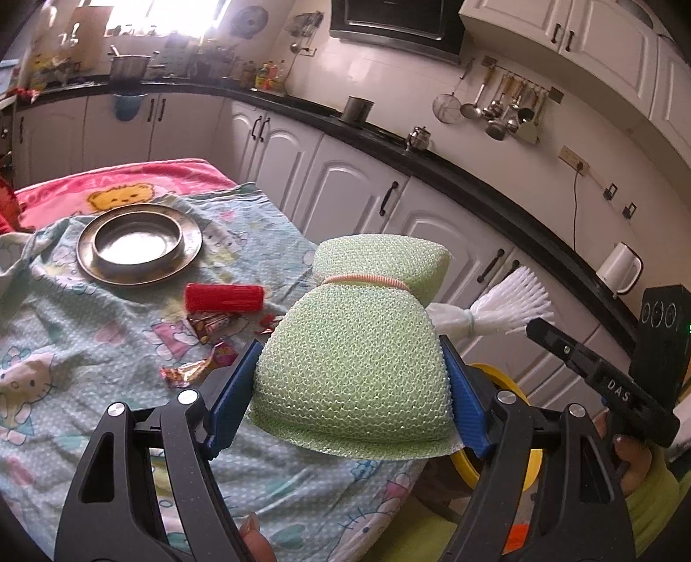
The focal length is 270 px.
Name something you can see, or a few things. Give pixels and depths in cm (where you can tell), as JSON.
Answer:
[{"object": "red tube", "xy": [224, 298], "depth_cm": 27.3}, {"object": "white foam net", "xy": [503, 313]}, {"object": "cartoon-print bedsheet", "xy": [59, 331]}, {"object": "round metal plate", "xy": [138, 243], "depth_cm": 29.9}, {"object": "green foam net", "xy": [353, 362]}]

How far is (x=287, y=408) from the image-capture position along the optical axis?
0.085 metres

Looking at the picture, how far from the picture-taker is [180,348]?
228 mm

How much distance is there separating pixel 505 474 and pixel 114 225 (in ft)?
1.534

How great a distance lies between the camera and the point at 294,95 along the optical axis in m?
1.586

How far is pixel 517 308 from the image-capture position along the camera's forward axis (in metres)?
0.188

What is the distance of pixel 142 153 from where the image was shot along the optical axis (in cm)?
100.6

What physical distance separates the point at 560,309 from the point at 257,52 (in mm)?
2400

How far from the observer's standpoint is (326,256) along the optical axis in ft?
0.477

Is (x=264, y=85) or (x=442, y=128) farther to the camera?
(x=264, y=85)

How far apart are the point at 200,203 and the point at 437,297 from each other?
74.3 cm

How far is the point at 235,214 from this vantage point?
17.44 inches

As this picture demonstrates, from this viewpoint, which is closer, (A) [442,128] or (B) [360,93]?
(A) [442,128]

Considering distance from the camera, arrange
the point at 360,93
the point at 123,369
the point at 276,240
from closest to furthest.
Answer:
the point at 123,369
the point at 276,240
the point at 360,93

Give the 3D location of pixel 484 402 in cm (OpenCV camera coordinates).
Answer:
(4.3, 3.8, 7.0)

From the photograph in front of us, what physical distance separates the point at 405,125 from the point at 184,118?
122.0 centimetres

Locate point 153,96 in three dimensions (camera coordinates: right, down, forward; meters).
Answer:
(-0.964, -0.922, 0.852)

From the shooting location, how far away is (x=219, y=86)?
4.258 feet
